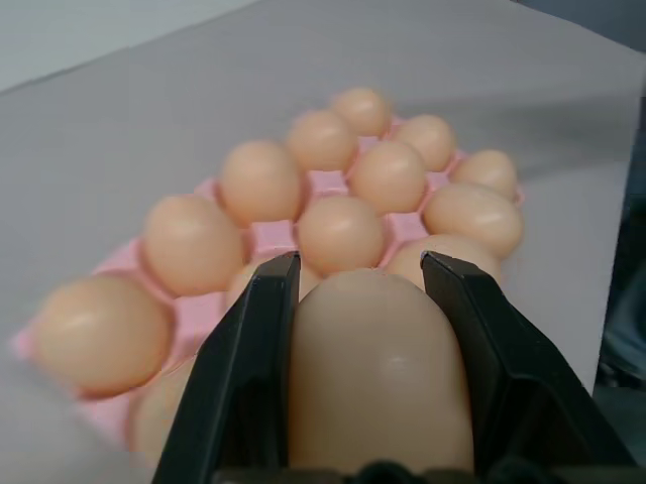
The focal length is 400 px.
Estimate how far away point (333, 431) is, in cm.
6.7
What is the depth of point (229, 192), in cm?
17.8
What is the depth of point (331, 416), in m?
0.068
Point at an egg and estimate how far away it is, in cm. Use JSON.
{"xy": [102, 333], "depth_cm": 12.8}
